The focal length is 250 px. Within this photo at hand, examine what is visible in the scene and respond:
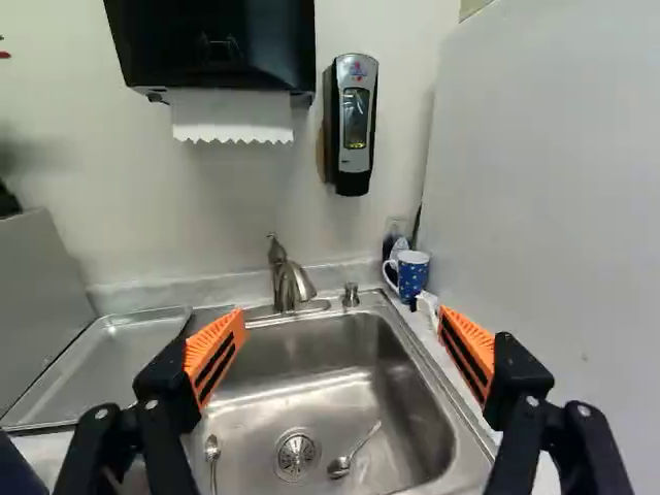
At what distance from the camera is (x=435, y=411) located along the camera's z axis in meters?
0.446

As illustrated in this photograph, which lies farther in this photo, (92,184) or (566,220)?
(92,184)

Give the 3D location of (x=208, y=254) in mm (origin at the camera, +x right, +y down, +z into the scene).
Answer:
(-371, -12, 699)

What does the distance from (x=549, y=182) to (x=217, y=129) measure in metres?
0.541

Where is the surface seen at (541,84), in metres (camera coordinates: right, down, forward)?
(0.301, -0.259, 0.355)

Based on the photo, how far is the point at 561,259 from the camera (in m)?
0.354

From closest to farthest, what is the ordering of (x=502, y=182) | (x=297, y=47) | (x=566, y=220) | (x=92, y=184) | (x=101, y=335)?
(x=566, y=220), (x=297, y=47), (x=502, y=182), (x=92, y=184), (x=101, y=335)

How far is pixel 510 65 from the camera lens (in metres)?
0.402

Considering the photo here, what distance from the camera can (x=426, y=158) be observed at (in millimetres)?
714

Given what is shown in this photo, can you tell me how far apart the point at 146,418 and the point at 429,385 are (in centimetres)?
49.7

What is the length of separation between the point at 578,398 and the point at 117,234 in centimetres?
99.2

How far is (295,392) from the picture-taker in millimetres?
688

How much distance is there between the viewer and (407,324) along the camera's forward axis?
0.643 m

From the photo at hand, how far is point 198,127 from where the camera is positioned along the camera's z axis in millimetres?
421

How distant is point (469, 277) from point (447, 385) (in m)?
0.230

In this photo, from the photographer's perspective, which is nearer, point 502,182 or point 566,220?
point 566,220

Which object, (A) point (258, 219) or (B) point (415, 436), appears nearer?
(B) point (415, 436)

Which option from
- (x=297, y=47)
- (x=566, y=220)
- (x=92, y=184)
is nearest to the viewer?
(x=566, y=220)

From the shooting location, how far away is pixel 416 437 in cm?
51.3

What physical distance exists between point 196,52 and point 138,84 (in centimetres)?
10.1

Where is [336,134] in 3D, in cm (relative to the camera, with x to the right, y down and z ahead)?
(-0.7, -28.6, 56.8)

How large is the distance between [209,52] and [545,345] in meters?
0.688

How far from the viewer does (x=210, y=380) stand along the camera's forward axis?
138 millimetres
